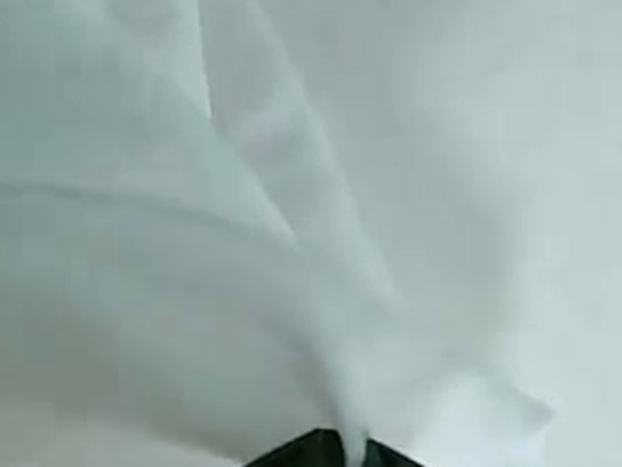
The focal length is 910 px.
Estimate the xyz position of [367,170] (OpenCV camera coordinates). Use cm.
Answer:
(1.1, -1.2, 17.7)

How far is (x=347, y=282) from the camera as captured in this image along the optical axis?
16.8cm

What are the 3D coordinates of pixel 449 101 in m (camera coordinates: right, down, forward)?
(0.027, -0.025, 0.175)

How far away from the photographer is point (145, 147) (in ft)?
0.514

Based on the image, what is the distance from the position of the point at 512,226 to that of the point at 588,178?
0.058 feet

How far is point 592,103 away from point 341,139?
0.049m

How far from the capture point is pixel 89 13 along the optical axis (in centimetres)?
15.8

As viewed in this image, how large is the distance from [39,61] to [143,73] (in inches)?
0.65

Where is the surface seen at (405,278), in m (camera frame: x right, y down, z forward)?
(0.019, 0.009, 0.181)

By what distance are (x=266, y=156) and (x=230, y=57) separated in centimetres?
1.8

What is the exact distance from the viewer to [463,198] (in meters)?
0.179

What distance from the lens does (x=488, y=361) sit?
0.184 m

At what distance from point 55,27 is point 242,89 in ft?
0.104

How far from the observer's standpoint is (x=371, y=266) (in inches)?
7.05

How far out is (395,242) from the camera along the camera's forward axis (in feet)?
0.590

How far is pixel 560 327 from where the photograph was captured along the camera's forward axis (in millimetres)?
183

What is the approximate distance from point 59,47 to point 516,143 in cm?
8.4

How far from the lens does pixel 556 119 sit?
176 mm
